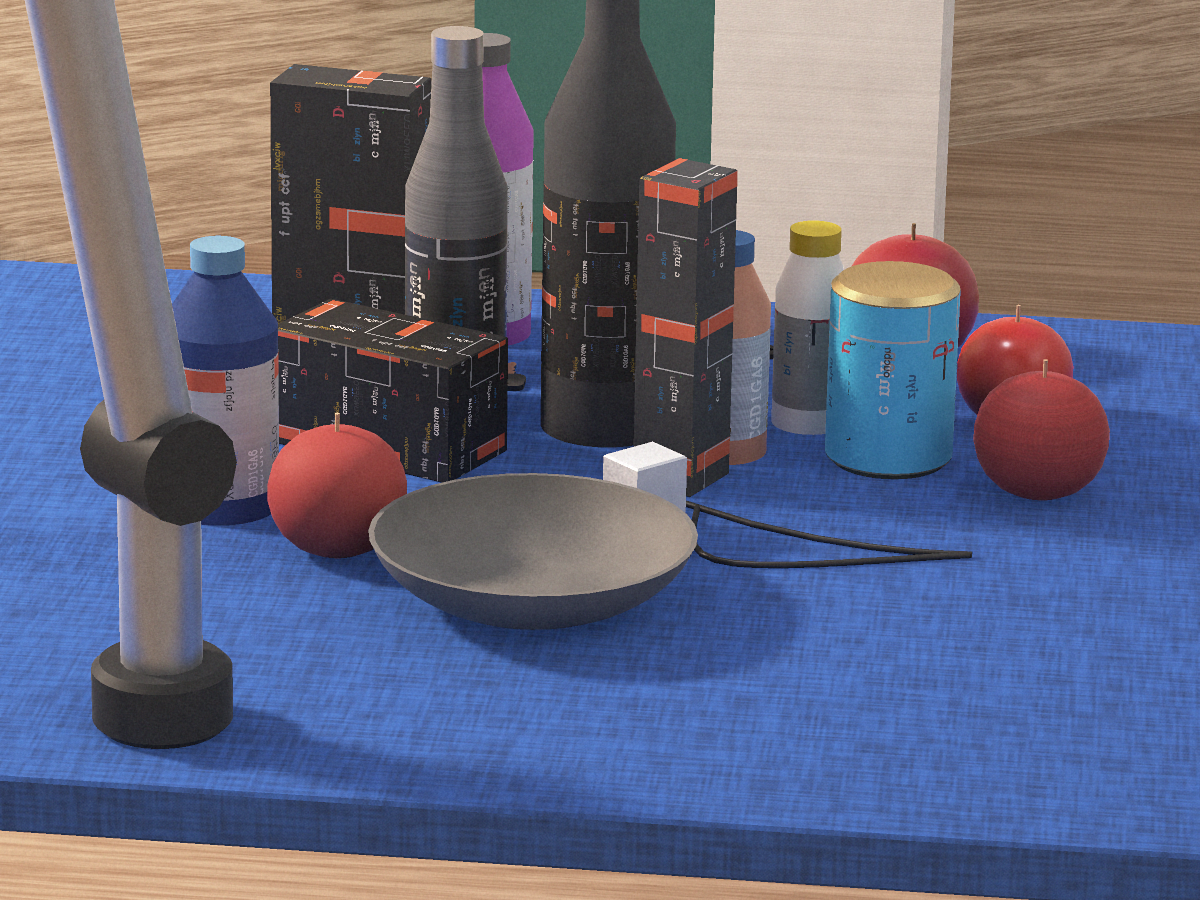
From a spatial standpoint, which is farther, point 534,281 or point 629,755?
point 534,281

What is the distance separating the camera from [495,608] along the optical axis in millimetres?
2391

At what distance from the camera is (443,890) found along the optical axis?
3.743 metres

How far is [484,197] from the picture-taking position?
2.678 meters

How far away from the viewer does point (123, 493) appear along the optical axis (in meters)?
2.256

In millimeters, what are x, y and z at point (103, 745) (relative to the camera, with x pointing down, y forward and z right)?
(147, 2292, -246)

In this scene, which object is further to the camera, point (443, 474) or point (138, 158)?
point (443, 474)

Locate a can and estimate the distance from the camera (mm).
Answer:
(892,369), 2624 mm

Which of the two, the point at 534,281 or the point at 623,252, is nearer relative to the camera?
the point at 623,252

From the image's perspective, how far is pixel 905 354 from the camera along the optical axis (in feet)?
8.600

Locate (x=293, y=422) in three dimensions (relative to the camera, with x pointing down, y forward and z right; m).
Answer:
(-0.016, 2.677, -0.178)

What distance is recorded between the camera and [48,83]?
216.0 cm

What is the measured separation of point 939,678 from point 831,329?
1.060ft

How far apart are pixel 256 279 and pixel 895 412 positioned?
51.8 centimetres

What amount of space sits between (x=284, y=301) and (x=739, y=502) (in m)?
0.349

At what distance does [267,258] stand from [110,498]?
8.682 ft

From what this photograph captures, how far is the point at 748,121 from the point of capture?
4620 mm

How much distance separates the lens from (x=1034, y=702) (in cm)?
236.1
